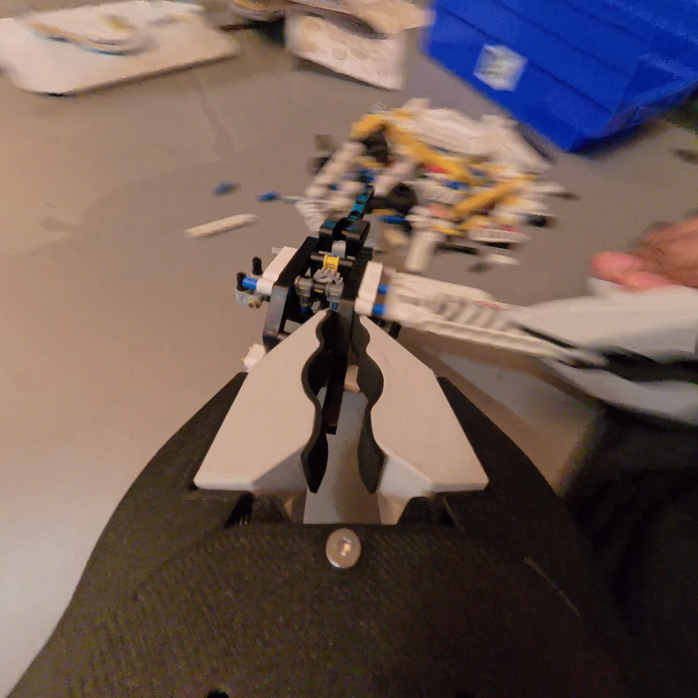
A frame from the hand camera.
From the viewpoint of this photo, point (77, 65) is 300 millimeters away.
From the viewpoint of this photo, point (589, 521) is 169 millimeters away.
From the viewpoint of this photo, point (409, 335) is 209 millimeters away.
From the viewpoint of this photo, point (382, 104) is 330 millimeters away.
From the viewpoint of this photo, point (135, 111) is 286 millimeters away.
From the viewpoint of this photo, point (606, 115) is 298 millimeters away.
